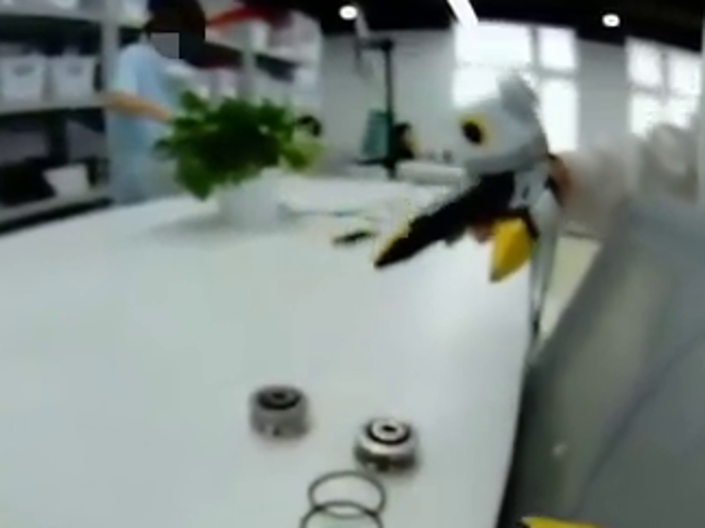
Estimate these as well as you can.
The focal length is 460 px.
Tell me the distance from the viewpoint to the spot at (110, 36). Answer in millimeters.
Around 2181 millimeters

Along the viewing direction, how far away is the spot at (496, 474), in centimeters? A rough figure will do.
Around 26 centimeters

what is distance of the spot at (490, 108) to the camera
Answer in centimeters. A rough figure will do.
Around 36 centimeters

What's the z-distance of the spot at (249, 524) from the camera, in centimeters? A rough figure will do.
Around 21 centimeters

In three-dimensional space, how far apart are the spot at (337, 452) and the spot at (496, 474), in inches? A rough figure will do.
Around 4 inches

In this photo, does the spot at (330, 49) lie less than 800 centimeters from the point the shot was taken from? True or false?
True

